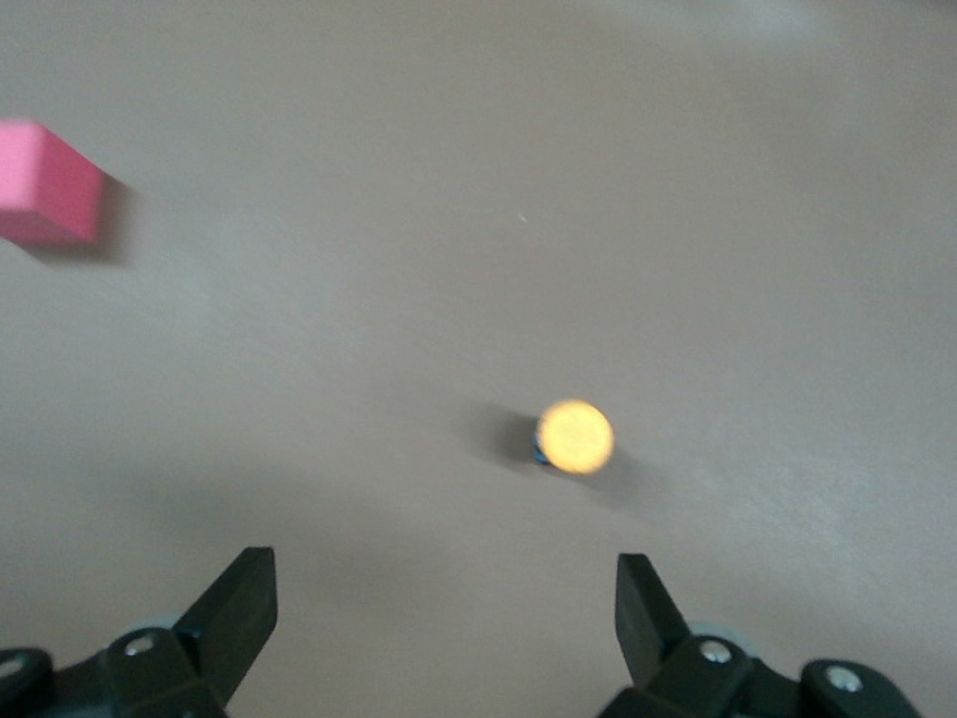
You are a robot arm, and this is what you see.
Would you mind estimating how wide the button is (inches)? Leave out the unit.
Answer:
1.7
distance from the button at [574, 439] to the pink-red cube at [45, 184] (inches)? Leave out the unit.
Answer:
14.8
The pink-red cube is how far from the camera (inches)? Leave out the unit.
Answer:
14.8
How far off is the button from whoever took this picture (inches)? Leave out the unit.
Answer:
11.9
